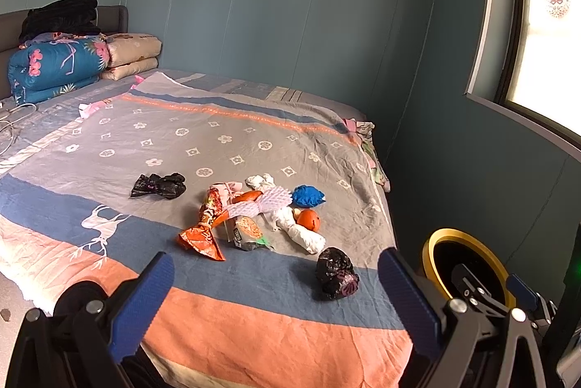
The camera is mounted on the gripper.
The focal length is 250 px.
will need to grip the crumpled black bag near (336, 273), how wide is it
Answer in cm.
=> Looks like 6.1 centimeters.
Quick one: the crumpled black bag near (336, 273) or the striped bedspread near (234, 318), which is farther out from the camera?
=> The crumpled black bag is the farther one.
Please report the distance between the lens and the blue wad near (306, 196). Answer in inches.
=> The blue wad near (306, 196) sits about 22.7 inches away.
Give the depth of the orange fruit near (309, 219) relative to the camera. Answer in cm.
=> Its depth is about 49.9 centimeters.
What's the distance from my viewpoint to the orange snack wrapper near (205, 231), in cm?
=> I'd say 40.5 centimeters.
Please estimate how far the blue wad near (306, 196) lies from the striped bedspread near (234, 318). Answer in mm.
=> Around 333 millimeters.
